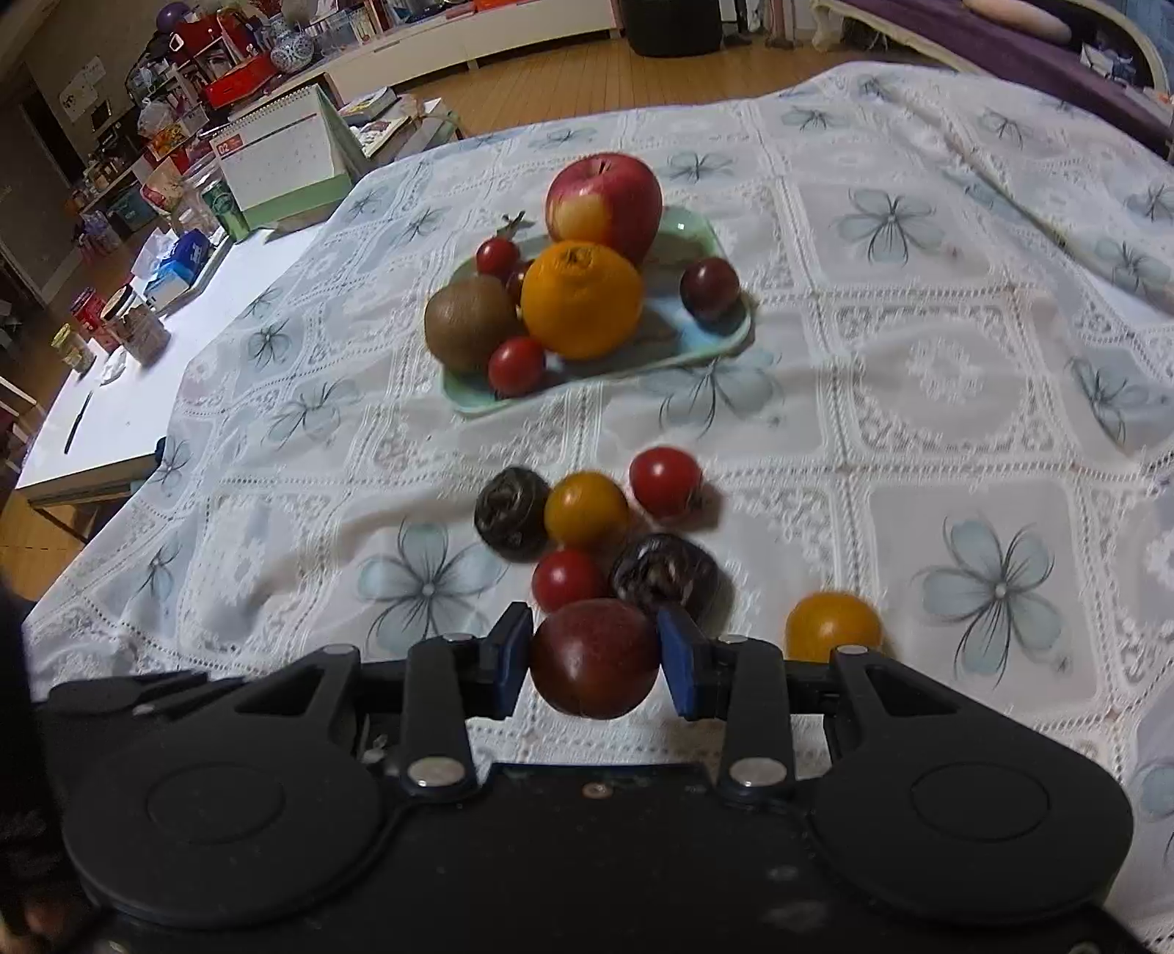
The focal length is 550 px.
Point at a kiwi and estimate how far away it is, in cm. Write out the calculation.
Pixel: (470, 323)
Endpoints: (436, 360), (505, 284)
Apparent span = √((505 - 436)² + (360 - 284)²) = 103 px
Actual span ≈ 6.2 cm
Distance from the camera = focal length · actual span / apparent span = 550 · 6.2 / 103 = 33.1 cm
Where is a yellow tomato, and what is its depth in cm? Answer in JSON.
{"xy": [833, 624], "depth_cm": 17.8}
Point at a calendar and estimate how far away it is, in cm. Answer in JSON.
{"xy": [279, 166], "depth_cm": 67.5}
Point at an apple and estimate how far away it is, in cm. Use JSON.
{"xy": [604, 202], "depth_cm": 29.1}
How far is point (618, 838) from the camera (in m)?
0.047
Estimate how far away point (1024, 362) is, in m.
0.242
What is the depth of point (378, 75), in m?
2.052
